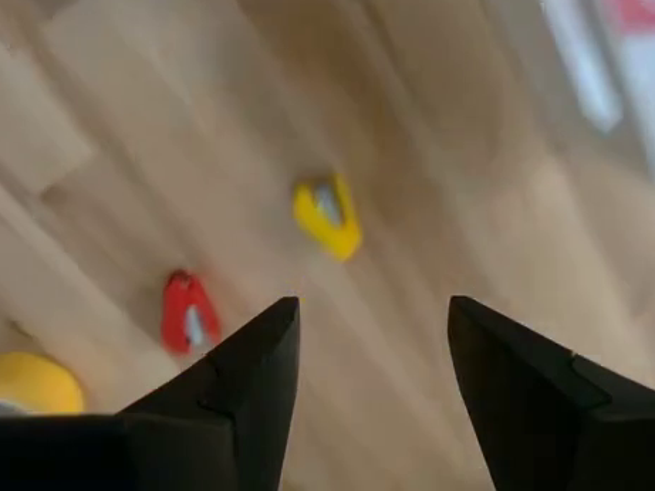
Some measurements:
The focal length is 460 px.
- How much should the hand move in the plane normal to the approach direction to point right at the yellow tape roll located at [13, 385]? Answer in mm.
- Move the gripper 165mm left and 87mm down.
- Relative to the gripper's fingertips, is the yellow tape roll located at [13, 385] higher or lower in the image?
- In the image, the yellow tape roll located at [13, 385] appears lower than the gripper's fingertips.
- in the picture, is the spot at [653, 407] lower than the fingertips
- Yes.
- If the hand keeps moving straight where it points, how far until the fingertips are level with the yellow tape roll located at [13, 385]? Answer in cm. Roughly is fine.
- 8cm or so.
